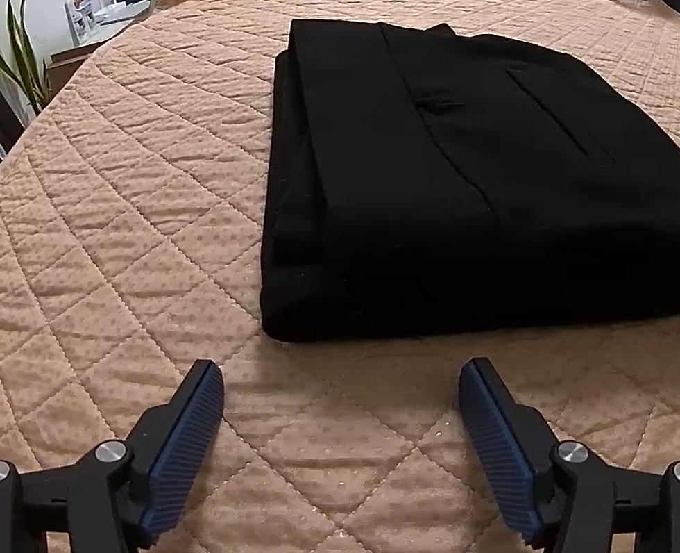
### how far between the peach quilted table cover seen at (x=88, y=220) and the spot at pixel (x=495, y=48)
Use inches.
It comes to 10 in.

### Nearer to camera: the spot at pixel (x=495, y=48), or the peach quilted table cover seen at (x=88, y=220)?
The peach quilted table cover seen at (x=88, y=220) sits closer.

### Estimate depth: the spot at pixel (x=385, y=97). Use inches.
Maybe 7 in.

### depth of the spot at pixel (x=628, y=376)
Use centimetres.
Looks like 12 cm.

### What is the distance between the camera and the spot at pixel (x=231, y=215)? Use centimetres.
17 cm, roughly.

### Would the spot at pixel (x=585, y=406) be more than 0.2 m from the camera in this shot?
No.

